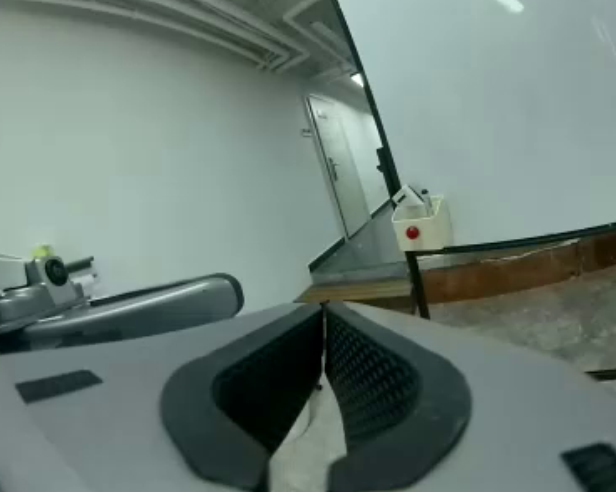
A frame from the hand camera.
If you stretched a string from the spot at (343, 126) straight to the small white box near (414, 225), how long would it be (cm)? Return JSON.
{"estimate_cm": 375.7}
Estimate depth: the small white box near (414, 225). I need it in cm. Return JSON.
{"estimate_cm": 58.0}
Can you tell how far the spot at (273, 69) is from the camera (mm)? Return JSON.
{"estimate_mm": 2408}
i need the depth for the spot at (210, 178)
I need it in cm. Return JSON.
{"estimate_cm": 177.4}
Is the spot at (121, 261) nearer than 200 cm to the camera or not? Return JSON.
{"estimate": true}
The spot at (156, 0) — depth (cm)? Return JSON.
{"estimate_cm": 101.4}
